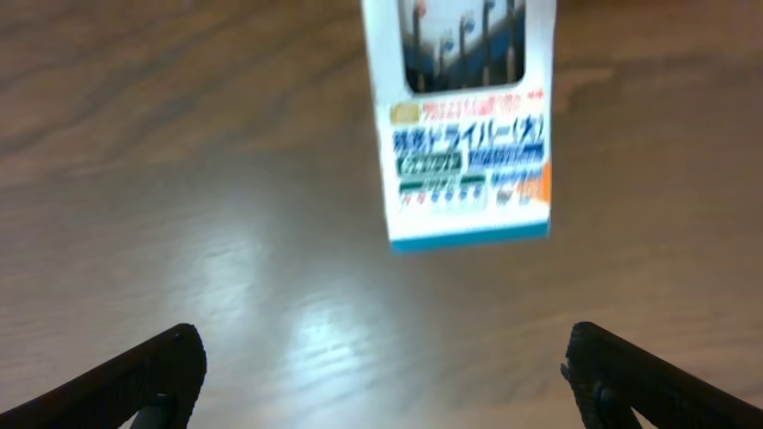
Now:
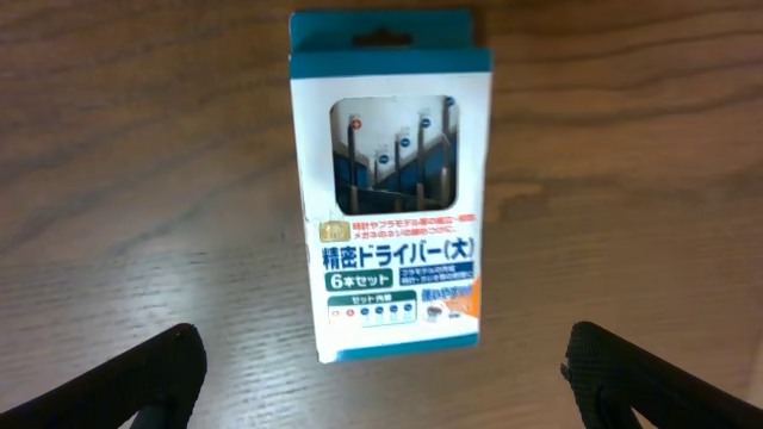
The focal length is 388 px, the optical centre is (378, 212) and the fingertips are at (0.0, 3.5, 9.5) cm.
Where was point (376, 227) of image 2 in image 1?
[444, 108]
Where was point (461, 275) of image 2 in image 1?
[531, 157]
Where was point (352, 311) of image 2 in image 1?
[422, 198]
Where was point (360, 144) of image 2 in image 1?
[425, 32]
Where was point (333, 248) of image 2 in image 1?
[403, 131]
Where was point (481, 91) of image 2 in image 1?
out of view
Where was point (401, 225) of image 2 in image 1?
[468, 105]
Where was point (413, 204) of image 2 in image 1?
[479, 84]
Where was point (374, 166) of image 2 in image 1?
[440, 54]
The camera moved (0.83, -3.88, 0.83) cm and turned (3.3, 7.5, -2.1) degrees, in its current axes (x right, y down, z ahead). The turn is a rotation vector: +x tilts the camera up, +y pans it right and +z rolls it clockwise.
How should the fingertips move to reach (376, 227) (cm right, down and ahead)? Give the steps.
Match in image 1: (444, 108)
Lens distortion: small
With the camera's turn undone = (444, 108) rotated by (-3.3, -7.5, 2.1) degrees = (395, 134)
Parallax in y = 134 − 227 = -93 px
Pixels from centre = 134 − 212 = -78 px
Depth = (focal length × move down − pixels from centre × move ahead) ÷ parallax = (388 × (-3.88) − (-78) × 0.83) ÷ (-93) = (-1505.44 − (-64.74)) ÷ (-93) = -1440.7 ÷ (-93) = 15.5 cm
Right of the camera = (x − centre x) × depth ÷ focal length = (376 − 378) × 15.5 ÷ 388 = -0.1 cm
Down from the camera = (y − centre y) × depth ÷ focal length = (227 − 212) × 15.5 ÷ 388 = 0.6 cm
Offset = (right, down, depth) − fingertips = (-0.1, 0.6, 15.5) − (0.0, 3.5, 9.5) = (-0.1, -2.9, 6.0) cm
Would closing now pinch that exact spot? no
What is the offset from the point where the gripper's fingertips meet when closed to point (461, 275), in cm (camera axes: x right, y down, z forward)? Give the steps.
Match in image 1: (531, 157)
Lens distortion: small
With the camera's turn undone = (531, 157) rotated by (-3.3, -7.5, 2.1) degrees = (476, 186)
Parallax in y = 186 − 275 = -89 px
Pixels from centre = 186 − 212 = -26 px
Depth = (focal length × move down − pixels from centre × move ahead) ÷ parallax = (388 × (-3.88) − (-26) × 0.83) ÷ (-89) = (-1505.44 − (-21.58)) ÷ (-89) = -1483.86 ÷ (-89) = 16.7 cm
Right of the camera = (x − centre x) × depth ÷ focal length = (461 − 378) × 16.7 ÷ 388 = 3.6 cm
Down from the camera = (y − centre y) × depth ÷ focal length = (275 − 212) × 16.7 ÷ 388 = 2.7 cm
Offset = (right, down, depth) − fingertips = (3.6, 2.7, 16.7) − (0.0, 3.5, 9.5) = (3.6, -0.8, 7.2) cm
Would closing now pinch that exact spot? no
